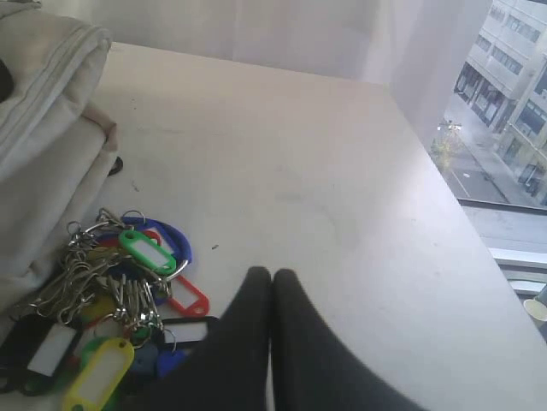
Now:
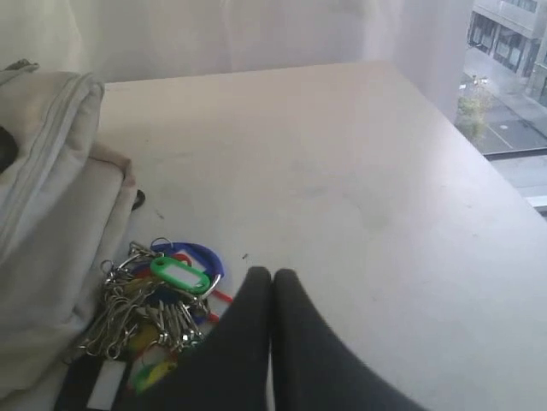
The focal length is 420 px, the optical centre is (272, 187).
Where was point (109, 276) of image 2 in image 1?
[74, 239]
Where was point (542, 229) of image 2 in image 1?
[498, 281]
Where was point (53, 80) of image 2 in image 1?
[62, 25]
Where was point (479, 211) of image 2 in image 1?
[445, 251]
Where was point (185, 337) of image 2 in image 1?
[142, 316]
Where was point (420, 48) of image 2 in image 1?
[414, 83]
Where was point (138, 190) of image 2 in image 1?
[118, 157]
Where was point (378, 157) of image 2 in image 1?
[360, 178]
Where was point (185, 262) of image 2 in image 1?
[154, 240]
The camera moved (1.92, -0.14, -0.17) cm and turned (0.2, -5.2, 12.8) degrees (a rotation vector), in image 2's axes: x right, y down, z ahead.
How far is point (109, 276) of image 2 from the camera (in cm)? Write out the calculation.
Same point in image 1: (74, 239)
Lens distortion: small
With the camera's turn undone = (74, 239) rotated by (-0.2, 5.2, -12.8) degrees = (134, 276)
Disparity in x = 134 − 109 = 25 px
Pixels from centre = 134 − 272 = -138 px
Depth = (focal length × move right − pixels from centre × move ahead) ÷ disparity = (420 × 1.92 − (-138) × (-0.17)) ÷ 25 = (806.4 − 23.46) ÷ 25 = 782.94 ÷ 25 = 31.3 cm
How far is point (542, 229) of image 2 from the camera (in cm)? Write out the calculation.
Same point in image 1: (498, 281)
Lens distortion: small
With the camera's turn undone = (498, 281) rotated by (-0.2, 5.2, -12.8) degrees = (566, 228)
Disparity in x = 566 − 542 = 24 px
Pixels from centre = 566 − 272 = 294 px
Depth = (focal length × move right − pixels from centre × move ahead) ÷ disparity = (420 × 1.92 − 294 × (-0.17)) ÷ 24 = (806.4 − (-49.98)) ÷ 24 = 856.38 ÷ 24 = 35.7 cm
